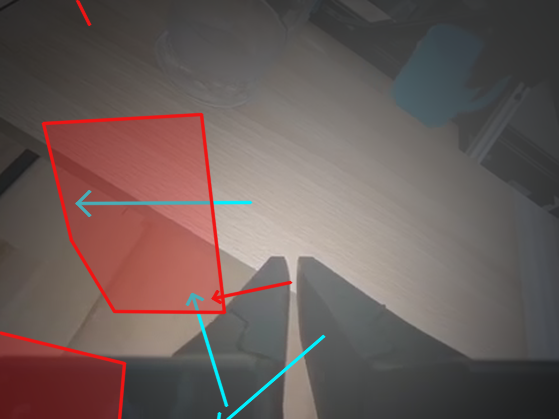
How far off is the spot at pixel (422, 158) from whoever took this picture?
12.4 inches
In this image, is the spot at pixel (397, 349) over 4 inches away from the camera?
no
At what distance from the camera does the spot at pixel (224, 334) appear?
2.5 inches
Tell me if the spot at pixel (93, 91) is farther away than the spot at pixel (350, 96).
no
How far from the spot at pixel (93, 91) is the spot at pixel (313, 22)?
20.0 inches
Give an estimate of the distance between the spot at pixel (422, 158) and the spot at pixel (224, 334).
11.1 inches
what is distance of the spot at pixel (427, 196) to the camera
11.6 inches
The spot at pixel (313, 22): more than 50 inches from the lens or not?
no
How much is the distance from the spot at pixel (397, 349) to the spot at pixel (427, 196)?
9.9 inches
